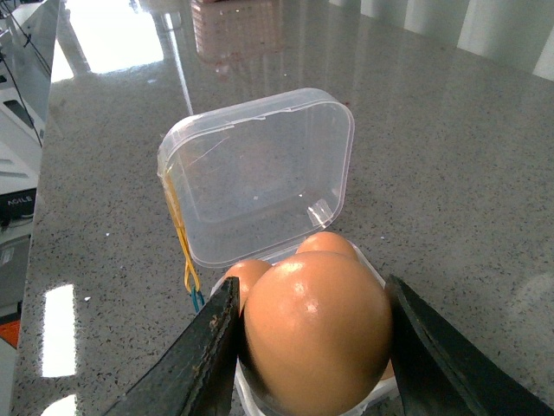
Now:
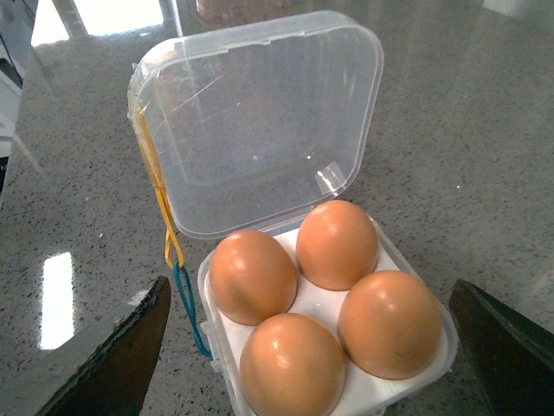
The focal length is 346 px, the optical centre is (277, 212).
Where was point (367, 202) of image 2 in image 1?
[354, 230]
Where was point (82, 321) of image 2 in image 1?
[109, 342]
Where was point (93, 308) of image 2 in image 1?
[117, 331]
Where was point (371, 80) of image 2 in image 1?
[346, 137]
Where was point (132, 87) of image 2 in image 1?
[162, 155]
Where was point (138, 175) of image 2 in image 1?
[151, 212]
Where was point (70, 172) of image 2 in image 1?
[91, 211]
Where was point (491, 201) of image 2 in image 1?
[463, 226]
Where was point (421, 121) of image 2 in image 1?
[402, 156]
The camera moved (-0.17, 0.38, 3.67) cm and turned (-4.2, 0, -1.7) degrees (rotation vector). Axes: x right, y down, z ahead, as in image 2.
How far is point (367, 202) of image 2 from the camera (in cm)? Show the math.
Match in image 1: (354, 230)
Lens distortion: small
Without the rotation = (354, 230) rotated by (4.2, 0, 1.7) degrees = (354, 207)
Parallax in x = 354 - 367 = -13 px
Pixels from centre = 354 - 277 = 77 px
Depth = (focal length · move right - pixels from centre · move ahead) / parallax = (346 · (-0.17) - 77 · 3.67) / (-13) = (-58.82 - 282.59) / (-13) = -341.41 / (-13) = 26.3 cm
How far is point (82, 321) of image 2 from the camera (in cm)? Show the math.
Match in image 1: (109, 342)
Lens distortion: small
Without the rotation = (109, 342) rotated by (4.2, 0, 1.7) degrees = (110, 309)
Parallax in x = 110 - 82 = 28 px
Pixels from centre = 110 - 277 = -167 px
Depth = (focal length · move right - pixels from centre · move ahead) / parallax = (346 · (-0.17) - (-167) · 3.67) / 28 = (-58.82 - (-612.89)) / 28 = 554.07 / 28 = 19.8 cm
